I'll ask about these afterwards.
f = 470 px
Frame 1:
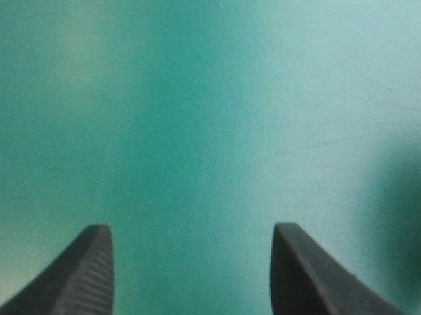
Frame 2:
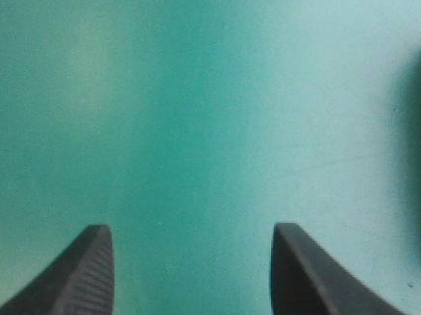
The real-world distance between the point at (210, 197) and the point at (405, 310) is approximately 13.2 cm.
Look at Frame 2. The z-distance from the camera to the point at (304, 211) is 31.5 cm.
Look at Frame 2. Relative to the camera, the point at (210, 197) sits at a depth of 31.7 cm.
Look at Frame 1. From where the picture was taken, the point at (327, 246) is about 30.6 cm away.
